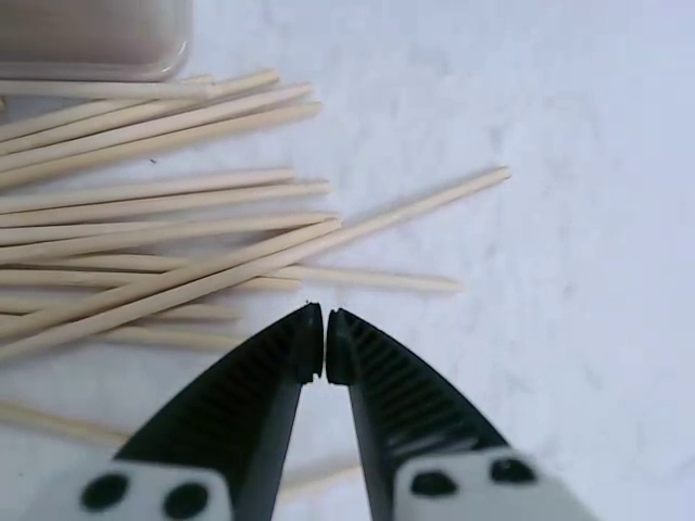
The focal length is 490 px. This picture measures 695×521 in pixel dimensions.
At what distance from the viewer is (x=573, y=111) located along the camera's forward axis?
21.4cm

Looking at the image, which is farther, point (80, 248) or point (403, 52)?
point (403, 52)

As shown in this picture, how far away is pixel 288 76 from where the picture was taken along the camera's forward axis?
0.199 meters

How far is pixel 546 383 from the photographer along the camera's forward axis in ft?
0.621

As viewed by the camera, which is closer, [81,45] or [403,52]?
[81,45]

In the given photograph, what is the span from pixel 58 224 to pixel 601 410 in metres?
0.214

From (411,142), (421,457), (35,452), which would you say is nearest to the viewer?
(421,457)

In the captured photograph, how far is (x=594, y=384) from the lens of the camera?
0.630 feet

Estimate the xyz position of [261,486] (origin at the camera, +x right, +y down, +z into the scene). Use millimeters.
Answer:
(-17, 40, 88)

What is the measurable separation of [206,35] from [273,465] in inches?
6.69

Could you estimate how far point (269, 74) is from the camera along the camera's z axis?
0.639 ft

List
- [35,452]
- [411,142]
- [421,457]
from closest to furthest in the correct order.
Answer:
[421,457], [35,452], [411,142]

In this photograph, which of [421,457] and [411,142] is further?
[411,142]

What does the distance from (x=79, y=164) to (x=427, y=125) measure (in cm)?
13.3

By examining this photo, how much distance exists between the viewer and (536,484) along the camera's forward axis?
0.076m

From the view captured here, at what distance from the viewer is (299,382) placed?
12.0 cm

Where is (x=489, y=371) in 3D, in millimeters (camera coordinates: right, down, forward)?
(50, 42, 187)

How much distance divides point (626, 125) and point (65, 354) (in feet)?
0.791

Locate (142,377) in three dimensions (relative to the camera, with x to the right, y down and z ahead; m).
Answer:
(-0.074, 0.040, 0.170)

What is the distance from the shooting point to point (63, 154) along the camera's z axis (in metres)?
0.177

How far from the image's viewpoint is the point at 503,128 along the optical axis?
208mm

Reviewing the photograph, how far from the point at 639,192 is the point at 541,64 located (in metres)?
0.070

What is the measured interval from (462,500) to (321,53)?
0.591 feet
